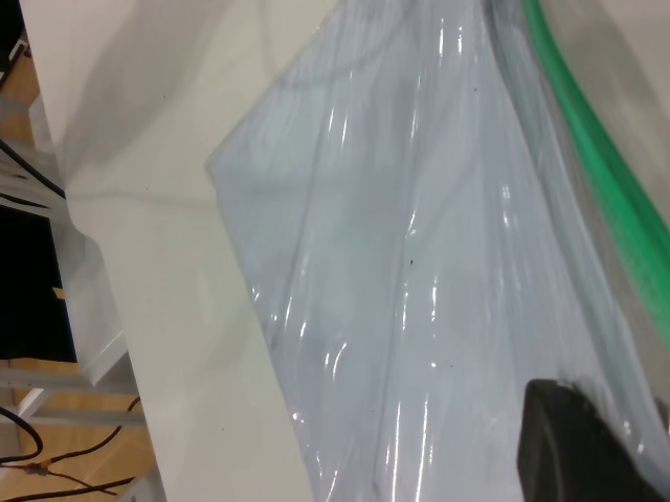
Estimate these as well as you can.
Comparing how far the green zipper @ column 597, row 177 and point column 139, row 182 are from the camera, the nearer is the green zipper @ column 597, row 177.
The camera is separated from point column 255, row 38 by 40.1 cm.
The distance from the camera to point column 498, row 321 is 25.0 cm.
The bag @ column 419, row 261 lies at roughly 28.4 cm from the camera.
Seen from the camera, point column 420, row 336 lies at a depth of 27.5 cm.
